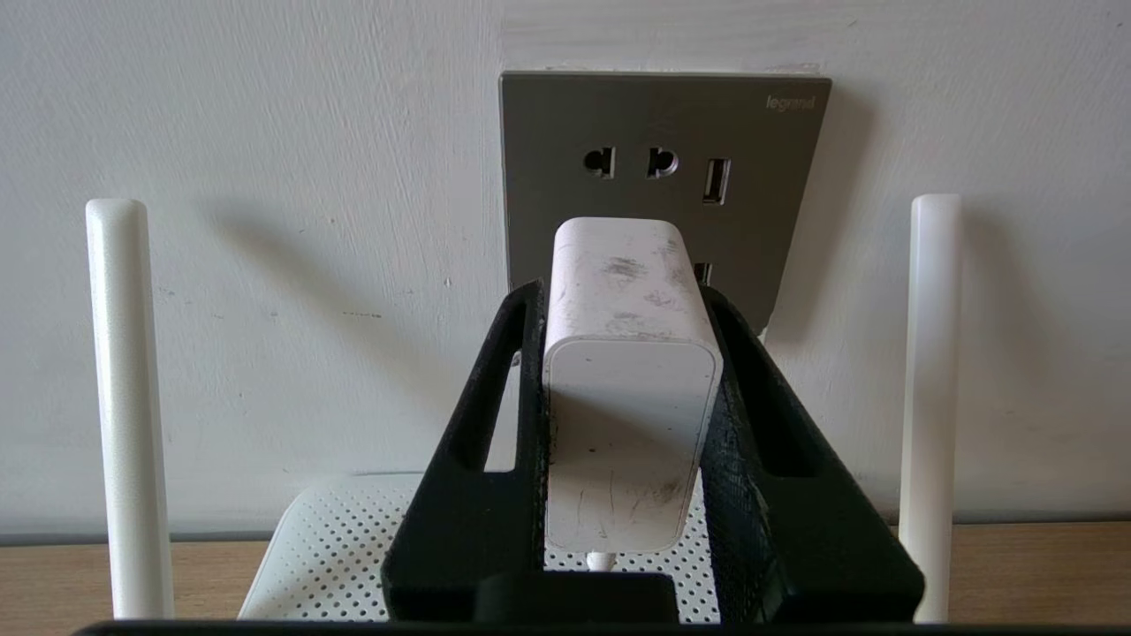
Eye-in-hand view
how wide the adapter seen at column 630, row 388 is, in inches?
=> 1.1 in
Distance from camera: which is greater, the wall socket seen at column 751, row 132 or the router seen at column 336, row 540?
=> the router
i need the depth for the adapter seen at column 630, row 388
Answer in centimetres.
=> 9.7 cm
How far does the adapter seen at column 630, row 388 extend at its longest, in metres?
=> 0.070 m
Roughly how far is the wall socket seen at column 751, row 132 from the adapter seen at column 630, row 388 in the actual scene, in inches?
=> 3.9 in
